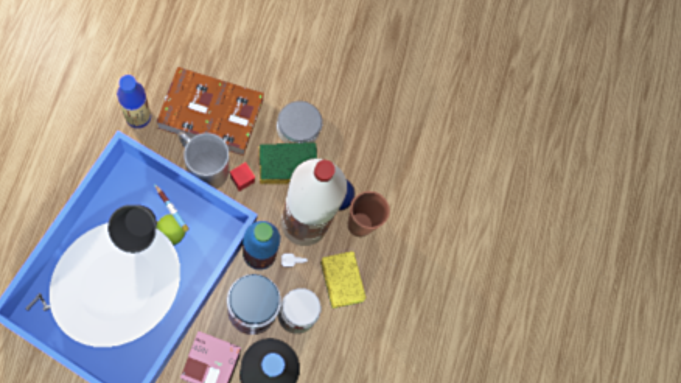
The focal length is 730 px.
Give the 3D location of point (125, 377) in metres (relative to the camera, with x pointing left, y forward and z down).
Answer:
(0.379, 1.245, 0.329)

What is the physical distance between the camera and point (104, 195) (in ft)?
4.38

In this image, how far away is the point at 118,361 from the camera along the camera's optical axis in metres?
1.25

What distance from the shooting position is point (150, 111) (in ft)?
4.51

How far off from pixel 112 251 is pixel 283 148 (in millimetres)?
369

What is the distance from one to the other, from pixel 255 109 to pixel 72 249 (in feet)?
1.42

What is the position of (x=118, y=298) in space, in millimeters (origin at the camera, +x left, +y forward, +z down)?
(385, 1232, 185)

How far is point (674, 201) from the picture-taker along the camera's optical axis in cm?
149.0

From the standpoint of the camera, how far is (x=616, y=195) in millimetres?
1478

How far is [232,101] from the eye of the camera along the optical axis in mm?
1392

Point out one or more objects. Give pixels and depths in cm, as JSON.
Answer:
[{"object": "can", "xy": [299, 123], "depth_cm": 139.7}, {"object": "bottle", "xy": [269, 369], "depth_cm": 98.9}, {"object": "mug", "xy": [206, 158], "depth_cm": 138.4}, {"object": "jar", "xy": [299, 310], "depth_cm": 121.9}]

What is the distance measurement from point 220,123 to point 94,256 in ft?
1.12

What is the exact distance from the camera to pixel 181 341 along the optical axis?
1.28 metres

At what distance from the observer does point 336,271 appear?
4.333 feet
